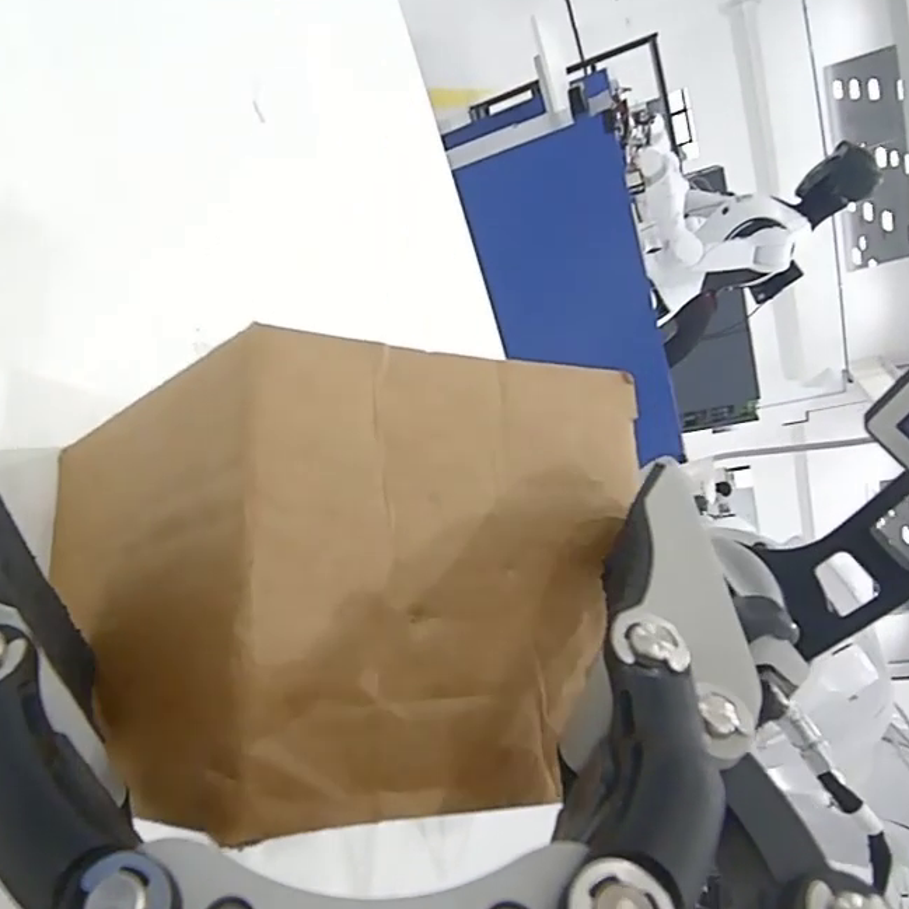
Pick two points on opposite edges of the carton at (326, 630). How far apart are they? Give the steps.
True size ≈ 8.1 cm
Opposite edges: (301, 832), (364, 342)
Size in the image = √((364 − 301)² + (832 − 342)²) = 494 px
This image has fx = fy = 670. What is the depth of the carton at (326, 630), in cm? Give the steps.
Distance from the camera = focal length × true size ÷ size in the image = 670 × 8.1 ÷ 494 = 11.0 cm
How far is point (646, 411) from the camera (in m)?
1.144
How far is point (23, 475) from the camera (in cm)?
15.6
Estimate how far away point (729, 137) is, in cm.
718.2
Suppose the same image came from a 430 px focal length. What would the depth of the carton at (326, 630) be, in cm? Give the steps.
Distance from the camera = focal length × true size ÷ size in the image = 430 × 8.1 ÷ 494 = 7.1 cm
